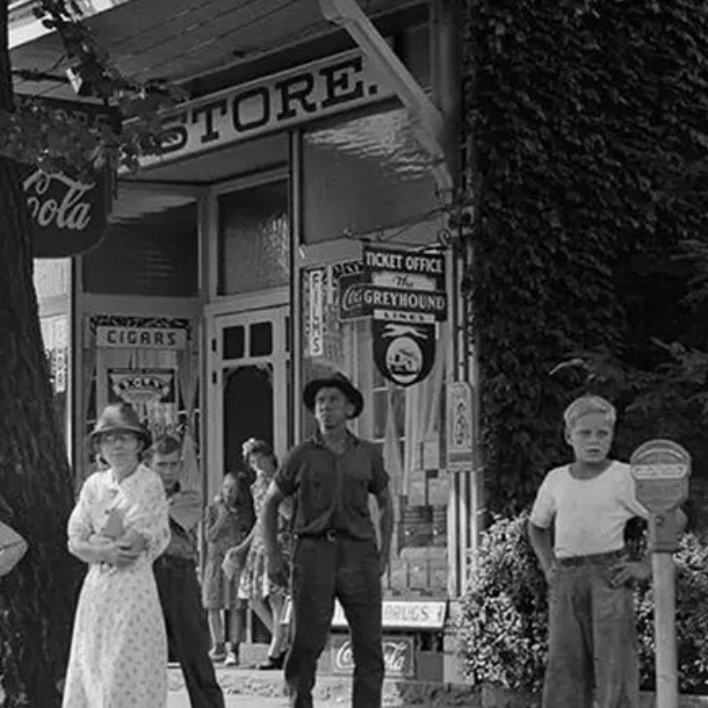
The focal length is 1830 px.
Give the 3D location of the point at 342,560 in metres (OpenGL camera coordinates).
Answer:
(-0.06, -1.12, -9.90)

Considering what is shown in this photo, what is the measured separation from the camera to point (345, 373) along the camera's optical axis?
559 inches

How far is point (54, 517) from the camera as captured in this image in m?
9.07

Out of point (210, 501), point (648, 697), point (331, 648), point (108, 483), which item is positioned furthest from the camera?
point (210, 501)

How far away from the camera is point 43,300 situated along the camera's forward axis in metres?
16.9

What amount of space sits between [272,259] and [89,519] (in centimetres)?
821

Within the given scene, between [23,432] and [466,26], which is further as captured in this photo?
[466,26]

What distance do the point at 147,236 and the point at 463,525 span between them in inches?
209

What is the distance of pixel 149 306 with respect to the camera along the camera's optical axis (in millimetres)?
16581

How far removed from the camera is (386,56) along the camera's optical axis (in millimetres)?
12557

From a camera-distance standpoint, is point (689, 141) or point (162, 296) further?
point (162, 296)

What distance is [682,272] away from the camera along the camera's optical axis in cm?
1353

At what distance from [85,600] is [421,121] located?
5.90 metres

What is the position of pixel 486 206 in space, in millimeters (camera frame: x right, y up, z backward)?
(906, 1008, -12708)

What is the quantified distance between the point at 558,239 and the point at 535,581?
256 cm

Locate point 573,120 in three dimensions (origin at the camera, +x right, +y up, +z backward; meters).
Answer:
(1.55, 1.65, -13.17)

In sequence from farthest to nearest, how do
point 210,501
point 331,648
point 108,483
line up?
point 210,501
point 331,648
point 108,483

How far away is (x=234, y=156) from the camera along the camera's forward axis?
15.4 m

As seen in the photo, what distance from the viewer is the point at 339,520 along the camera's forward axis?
9.87 meters

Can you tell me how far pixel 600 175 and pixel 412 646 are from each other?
3.61 meters

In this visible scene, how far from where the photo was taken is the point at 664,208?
13691 mm

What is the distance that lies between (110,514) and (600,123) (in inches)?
267

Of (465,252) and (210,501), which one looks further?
(210,501)
